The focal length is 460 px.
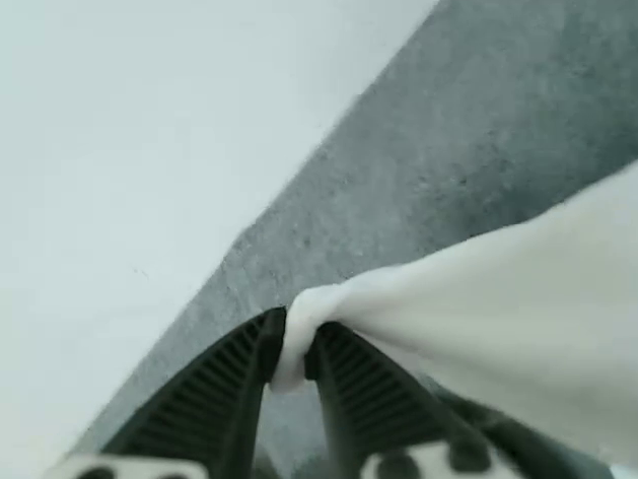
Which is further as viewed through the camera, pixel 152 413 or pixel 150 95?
pixel 150 95

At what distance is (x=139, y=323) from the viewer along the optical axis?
0.360 m

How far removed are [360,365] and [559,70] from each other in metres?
0.190

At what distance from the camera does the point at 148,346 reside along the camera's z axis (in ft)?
1.254

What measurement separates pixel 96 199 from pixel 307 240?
0.426ft

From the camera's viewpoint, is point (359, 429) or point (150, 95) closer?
point (359, 429)

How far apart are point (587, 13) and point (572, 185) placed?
3.43 inches

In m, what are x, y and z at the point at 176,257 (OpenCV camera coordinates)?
(-0.103, 0.013, 0.333)

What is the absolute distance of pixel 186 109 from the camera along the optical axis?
0.262m

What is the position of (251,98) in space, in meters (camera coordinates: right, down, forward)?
(-0.041, -0.085, 0.276)

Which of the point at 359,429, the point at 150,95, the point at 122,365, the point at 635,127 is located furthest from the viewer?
the point at 122,365

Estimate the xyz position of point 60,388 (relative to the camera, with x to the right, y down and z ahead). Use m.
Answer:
(-0.207, 0.119, 0.368)

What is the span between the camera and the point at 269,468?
272mm

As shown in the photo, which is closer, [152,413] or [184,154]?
[152,413]

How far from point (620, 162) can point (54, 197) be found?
285 mm

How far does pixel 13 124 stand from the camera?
8.91 inches

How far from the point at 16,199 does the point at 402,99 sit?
22.7 centimetres

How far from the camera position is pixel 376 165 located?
27.8 cm

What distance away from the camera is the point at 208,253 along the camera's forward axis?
0.343m

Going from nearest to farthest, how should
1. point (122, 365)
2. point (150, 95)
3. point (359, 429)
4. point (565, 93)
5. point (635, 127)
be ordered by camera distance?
1. point (359, 429)
2. point (635, 127)
3. point (565, 93)
4. point (150, 95)
5. point (122, 365)

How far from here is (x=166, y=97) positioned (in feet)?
0.828

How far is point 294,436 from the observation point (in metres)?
0.265

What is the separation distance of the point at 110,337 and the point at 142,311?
33 mm
